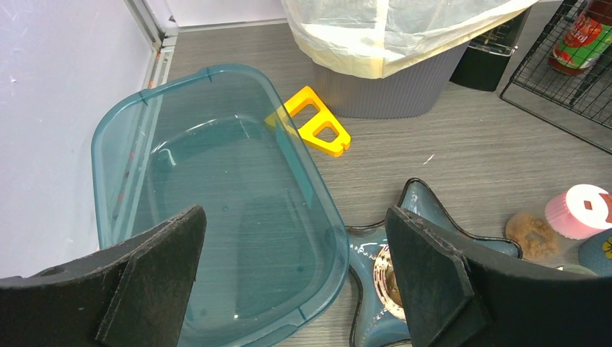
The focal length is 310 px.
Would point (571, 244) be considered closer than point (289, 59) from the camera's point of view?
Yes

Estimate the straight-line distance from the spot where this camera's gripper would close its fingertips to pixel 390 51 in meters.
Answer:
0.232

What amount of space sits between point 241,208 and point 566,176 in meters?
0.451

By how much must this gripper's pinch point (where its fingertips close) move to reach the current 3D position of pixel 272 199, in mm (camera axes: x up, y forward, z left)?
(-17, 292, 44)

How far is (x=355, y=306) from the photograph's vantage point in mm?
368

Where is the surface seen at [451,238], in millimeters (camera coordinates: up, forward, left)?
(-21, 101, -47)

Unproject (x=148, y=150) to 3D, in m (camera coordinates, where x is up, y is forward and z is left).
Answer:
(0.036, 0.481, 0.244)

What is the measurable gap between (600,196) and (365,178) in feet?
0.816

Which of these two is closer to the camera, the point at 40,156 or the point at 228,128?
the point at 40,156

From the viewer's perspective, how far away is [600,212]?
29.2 centimetres

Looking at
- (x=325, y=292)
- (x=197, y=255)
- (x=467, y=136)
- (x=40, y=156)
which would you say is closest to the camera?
(x=197, y=255)

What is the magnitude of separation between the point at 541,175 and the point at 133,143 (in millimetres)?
584

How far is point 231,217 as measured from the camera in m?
0.433

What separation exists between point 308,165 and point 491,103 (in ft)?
1.083

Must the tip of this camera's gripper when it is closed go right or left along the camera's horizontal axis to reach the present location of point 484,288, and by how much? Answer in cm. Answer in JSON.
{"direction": "right", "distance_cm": 4.5}

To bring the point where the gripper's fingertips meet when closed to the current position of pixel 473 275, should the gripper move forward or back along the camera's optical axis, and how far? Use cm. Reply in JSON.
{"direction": "back", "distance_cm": 7.2}

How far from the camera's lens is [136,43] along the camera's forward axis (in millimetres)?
605

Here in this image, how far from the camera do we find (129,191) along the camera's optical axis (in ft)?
1.458

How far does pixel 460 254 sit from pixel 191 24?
701mm

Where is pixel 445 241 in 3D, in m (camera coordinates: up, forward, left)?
(-0.021, 0.098, -0.044)

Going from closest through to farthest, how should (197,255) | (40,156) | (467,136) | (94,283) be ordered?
(94,283) → (197,255) → (40,156) → (467,136)

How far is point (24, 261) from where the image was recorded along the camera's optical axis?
1.161 ft

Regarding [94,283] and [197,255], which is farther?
[197,255]

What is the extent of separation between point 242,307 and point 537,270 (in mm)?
362

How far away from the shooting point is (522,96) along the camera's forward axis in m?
0.489

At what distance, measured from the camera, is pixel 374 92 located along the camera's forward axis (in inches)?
17.10

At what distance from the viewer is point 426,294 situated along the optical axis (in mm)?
104
